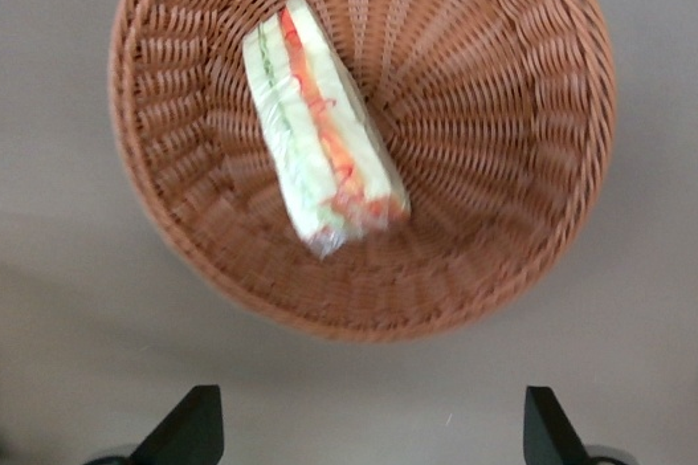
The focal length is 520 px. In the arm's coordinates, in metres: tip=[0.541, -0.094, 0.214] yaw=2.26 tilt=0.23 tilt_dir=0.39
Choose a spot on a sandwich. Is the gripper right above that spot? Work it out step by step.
Sandwich: at (323, 123)
Going straight down, the gripper lands at: (416, 190)
Error right in the picture ≈ -0.040 m
Error up in the picture ≈ 0.063 m
Picture right, in the arm's axes = (cos(yaw), sin(yaw)) = (cos(2.26), sin(2.26)) = (-0.636, 0.772)
Picture up, in the arm's axes = (-sin(yaw), cos(yaw)) = (-0.772, -0.636)
Move = error right × picture right + error up × picture up = -0.040 × (-0.636, 0.772) + 0.063 × (-0.772, -0.636) = (-0.023, -0.071) m
Target = tip + move = (0.541, -0.094) + (-0.023, -0.071) = (0.518, -0.165) m
Distance to move = √((-0.023)² + (-0.071)²) = 0.075 m
Lined up (within 0.02 m)? 0.075 ≥ 0.02, so no
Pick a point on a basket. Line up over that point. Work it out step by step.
Basket: at (543, 76)
Going straight down, the gripper lands at: (416, 190)
Error right in the picture ≈ 0.080 m
Error up in the picture ≈ 0.078 m
Picture right, in the arm's axes = (cos(yaw), sin(yaw)) = (cos(2.26), sin(2.26)) = (-0.636, 0.772)
Picture up, in the arm's axes = (-sin(yaw), cos(yaw)) = (-0.772, -0.636)
Move = error right × picture right + error up × picture up = 0.080 × (-0.636, 0.772) + 0.078 × (-0.772, -0.636) = (-0.111, 0.012) m
Target = tip + move = (0.541, -0.094) + (-0.111, 0.012) = (0.430, -0.082) m
Distance to move = √((-0.111)² + 0.012²) = 0.112 m
Lined up to begin with (within 0.02 m)? 0.112 ≥ 0.02, so no
